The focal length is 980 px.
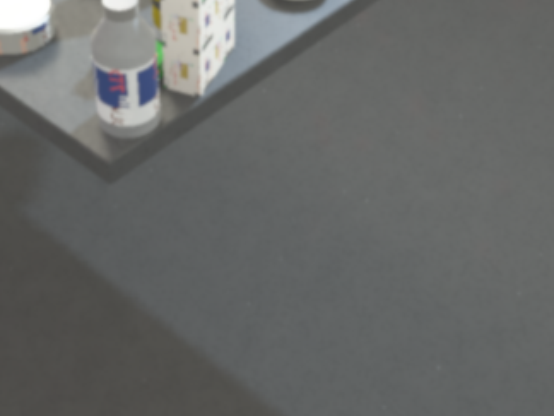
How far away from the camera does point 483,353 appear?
1777 millimetres

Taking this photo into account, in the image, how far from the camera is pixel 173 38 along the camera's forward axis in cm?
91.5

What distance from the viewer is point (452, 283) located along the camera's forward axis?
1.886m

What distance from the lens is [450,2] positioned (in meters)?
2.548

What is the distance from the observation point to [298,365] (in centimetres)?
174.3

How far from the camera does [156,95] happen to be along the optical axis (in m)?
0.900
